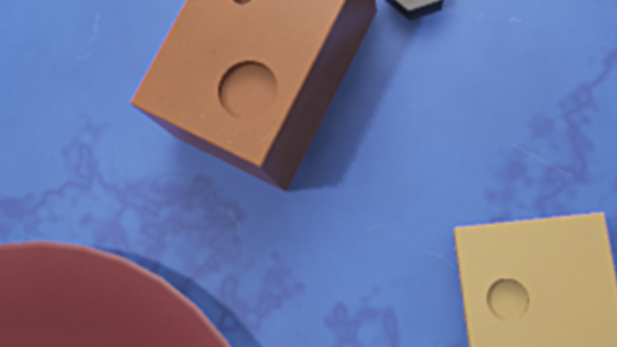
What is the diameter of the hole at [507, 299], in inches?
Around 0.6 inches
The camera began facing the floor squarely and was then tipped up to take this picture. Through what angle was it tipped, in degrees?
Around 12 degrees
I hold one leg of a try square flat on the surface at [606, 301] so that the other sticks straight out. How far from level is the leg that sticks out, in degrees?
Around 90 degrees
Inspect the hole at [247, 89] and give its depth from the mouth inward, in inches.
Around 0.2 inches
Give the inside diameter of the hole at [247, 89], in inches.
Around 0.9 inches
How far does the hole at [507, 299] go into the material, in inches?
Around 0.2 inches
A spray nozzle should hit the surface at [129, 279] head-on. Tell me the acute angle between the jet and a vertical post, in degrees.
Around 26 degrees
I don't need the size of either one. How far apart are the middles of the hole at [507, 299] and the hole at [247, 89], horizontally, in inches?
Around 4.7 inches
